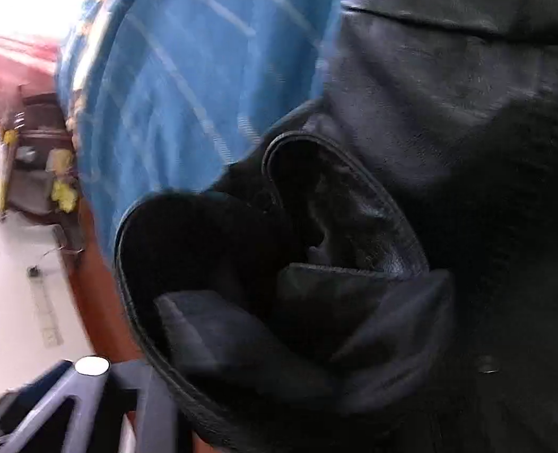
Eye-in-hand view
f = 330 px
> Which is nearer to us in this shot, point (x=479, y=321) or point (x=60, y=218)?
It's point (x=479, y=321).
> point (x=62, y=198) vs point (x=500, y=82), which is further away
Point (x=62, y=198).
> Which of point (x=81, y=58) or the black leather jacket near (x=528, y=111) is the shorter distance from the camera?
I'd say the black leather jacket near (x=528, y=111).
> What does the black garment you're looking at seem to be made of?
It seems to be made of leather or a leather-like material.
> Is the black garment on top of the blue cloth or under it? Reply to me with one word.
On
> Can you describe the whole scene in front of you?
A shiny black leather-like garment with a dark fabric lining fills much of the view, lying on a blue cloth with pale stripes. Past the edge of the cloth is a reddish-brown floor with some blurry clutter and a white surface. Part of a gripper shows at the lower left.
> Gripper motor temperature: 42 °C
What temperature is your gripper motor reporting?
42 °C
